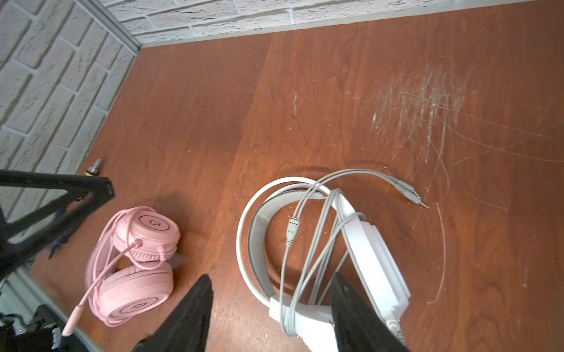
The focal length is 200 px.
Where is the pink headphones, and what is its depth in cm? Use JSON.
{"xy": [139, 235], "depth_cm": 30.2}
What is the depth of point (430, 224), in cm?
25.6
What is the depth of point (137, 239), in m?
0.298
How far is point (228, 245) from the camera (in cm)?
34.8
